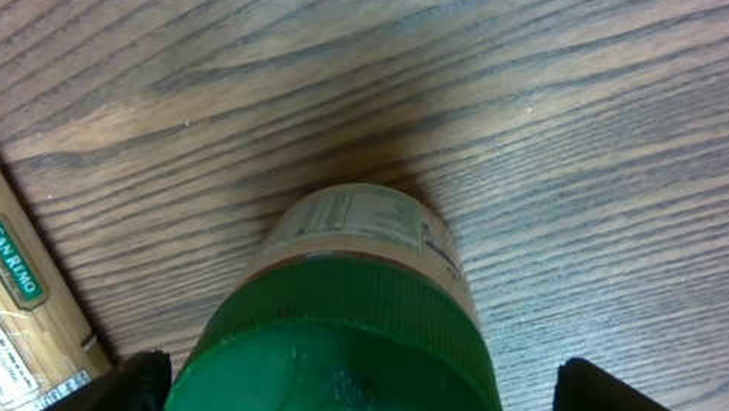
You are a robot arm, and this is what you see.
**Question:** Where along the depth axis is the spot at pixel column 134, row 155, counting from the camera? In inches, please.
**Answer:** 6.3 in, roughly.

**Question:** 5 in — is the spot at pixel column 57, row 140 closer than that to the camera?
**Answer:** no

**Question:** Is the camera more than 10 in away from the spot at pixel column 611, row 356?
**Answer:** no

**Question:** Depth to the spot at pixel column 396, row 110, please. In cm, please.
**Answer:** 15.1 cm, roughly.

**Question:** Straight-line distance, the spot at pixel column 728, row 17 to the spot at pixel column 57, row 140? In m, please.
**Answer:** Estimated: 0.210 m.

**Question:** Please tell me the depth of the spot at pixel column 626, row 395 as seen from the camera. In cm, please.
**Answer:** I'd estimate 7.5 cm.

